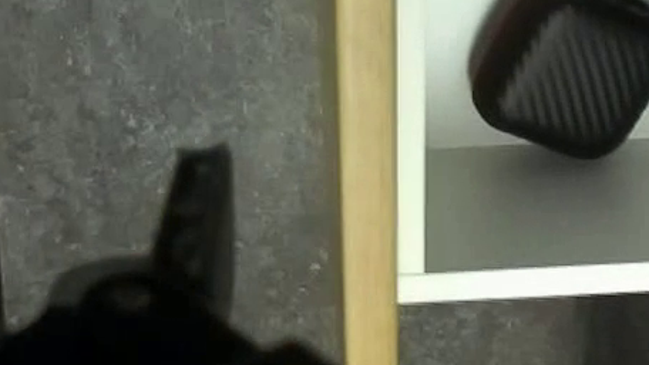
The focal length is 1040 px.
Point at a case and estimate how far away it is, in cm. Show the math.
Pixel: (577, 64)
Opposite edges: (487, 12), (643, 111)
Size in the image = √((643 − 487)² + (111 − 12)²) = 185 px
Physical size ≈ 7.4 cm
Distance from the camera = focal length × physical size / size in the image = 1040 × 7.4 / 185 = 41.6 cm
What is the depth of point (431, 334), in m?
1.33
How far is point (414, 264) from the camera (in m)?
0.37
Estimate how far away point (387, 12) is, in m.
0.32
